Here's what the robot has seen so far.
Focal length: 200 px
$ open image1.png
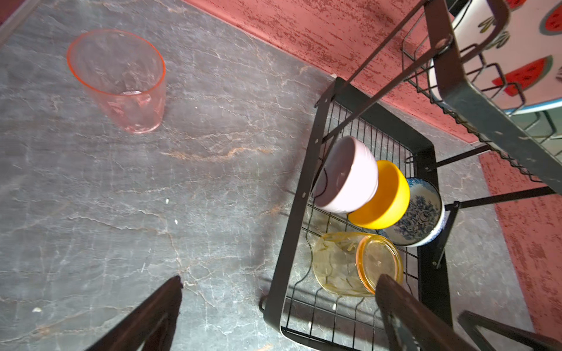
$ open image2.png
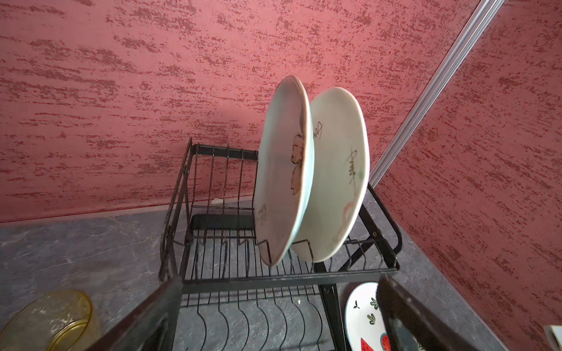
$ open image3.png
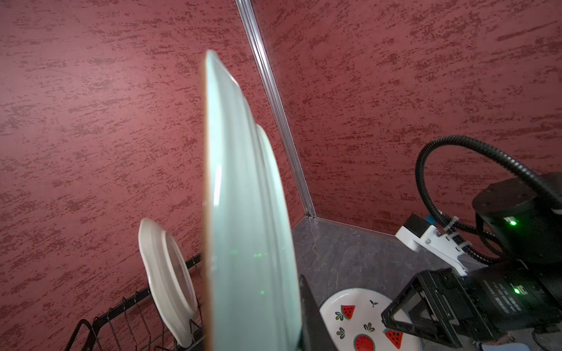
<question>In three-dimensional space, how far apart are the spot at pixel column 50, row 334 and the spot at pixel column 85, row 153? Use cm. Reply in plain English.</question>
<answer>Straight-line distance, the spot at pixel column 50, row 334 to the spot at pixel column 85, row 153: 36.1 centimetres.</answer>
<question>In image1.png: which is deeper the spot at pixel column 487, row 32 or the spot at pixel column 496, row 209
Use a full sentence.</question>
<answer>Measured from the camera, the farther of the spot at pixel column 487, row 32 and the spot at pixel column 496, row 209 is the spot at pixel column 496, row 209.</answer>
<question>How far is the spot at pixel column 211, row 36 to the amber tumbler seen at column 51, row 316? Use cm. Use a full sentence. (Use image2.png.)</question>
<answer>The direct distance between the spot at pixel column 211, row 36 and the amber tumbler seen at column 51, row 316 works out to 44.3 centimetres.</answer>
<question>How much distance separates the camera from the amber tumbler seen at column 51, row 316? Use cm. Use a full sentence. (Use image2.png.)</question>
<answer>The distance between the lens and the amber tumbler seen at column 51, row 316 is 26.4 centimetres.</answer>
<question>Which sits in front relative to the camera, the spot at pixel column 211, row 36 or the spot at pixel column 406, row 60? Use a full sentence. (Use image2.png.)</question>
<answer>Weighing the spot at pixel column 211, row 36 against the spot at pixel column 406, row 60 for camera distance, the nearer is the spot at pixel column 211, row 36.</answer>
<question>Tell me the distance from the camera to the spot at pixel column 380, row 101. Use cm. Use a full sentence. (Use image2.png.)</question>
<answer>In camera coordinates, the spot at pixel column 380, row 101 has a depth of 58.1 centimetres.</answer>
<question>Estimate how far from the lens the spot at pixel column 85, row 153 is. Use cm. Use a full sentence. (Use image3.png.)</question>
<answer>The spot at pixel column 85, row 153 sits 43.4 centimetres from the camera.</answer>
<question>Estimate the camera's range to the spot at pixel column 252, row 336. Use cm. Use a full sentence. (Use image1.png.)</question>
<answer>The spot at pixel column 252, row 336 is at a depth of 25.3 centimetres.</answer>
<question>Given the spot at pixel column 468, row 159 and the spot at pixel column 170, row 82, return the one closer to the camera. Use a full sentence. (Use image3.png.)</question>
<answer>Comparing the spot at pixel column 468, row 159 and the spot at pixel column 170, row 82, the smaller distance from the camera belongs to the spot at pixel column 468, row 159.</answer>
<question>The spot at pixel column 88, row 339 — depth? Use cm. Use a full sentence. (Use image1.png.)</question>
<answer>The spot at pixel column 88, row 339 is at a depth of 19.8 centimetres.</answer>
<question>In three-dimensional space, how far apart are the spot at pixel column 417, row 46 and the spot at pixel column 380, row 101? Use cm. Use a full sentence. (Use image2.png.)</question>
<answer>A string stretched from the spot at pixel column 417, row 46 to the spot at pixel column 380, row 101 would measure 14.3 centimetres.</answer>
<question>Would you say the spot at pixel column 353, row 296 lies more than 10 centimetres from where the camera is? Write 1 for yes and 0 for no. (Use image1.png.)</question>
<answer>1</answer>
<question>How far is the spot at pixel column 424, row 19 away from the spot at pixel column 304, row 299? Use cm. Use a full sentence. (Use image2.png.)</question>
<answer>The actual distance between the spot at pixel column 424, row 19 and the spot at pixel column 304, row 299 is close to 65.3 centimetres.</answer>
